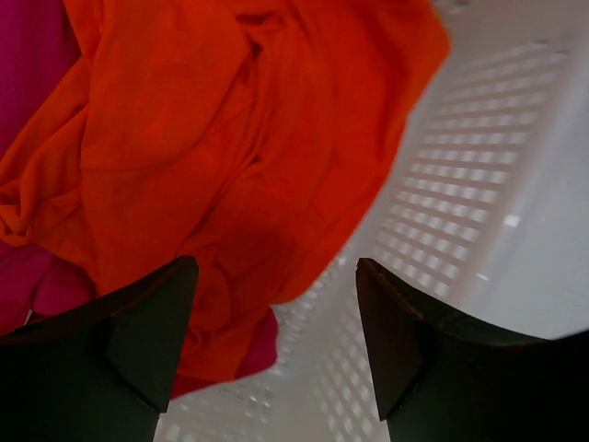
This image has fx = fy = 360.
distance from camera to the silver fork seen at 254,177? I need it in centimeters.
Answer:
I can't find the silver fork in this picture.
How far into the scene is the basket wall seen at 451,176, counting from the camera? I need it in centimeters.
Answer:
about 21.8 cm
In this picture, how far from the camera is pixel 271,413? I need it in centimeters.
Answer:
about 27.8 cm
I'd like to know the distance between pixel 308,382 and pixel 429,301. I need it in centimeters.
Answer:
about 20.1 cm
